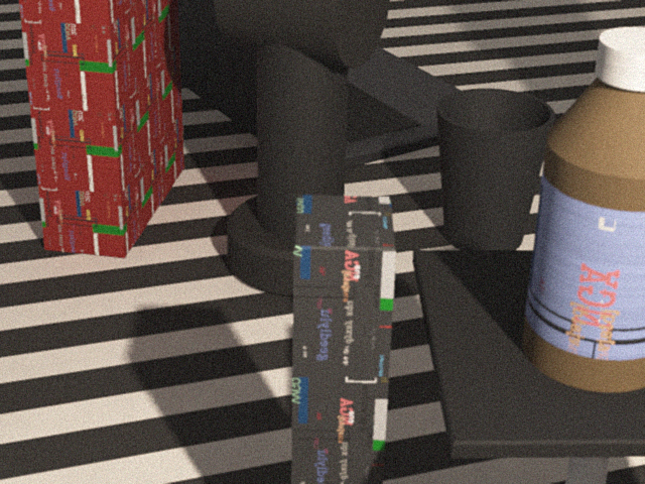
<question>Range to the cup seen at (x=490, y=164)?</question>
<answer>That's 82.1 centimetres.</answer>
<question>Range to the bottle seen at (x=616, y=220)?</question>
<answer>That's 42.8 centimetres.</answer>
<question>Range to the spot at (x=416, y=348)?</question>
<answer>That's 75.9 centimetres.</answer>
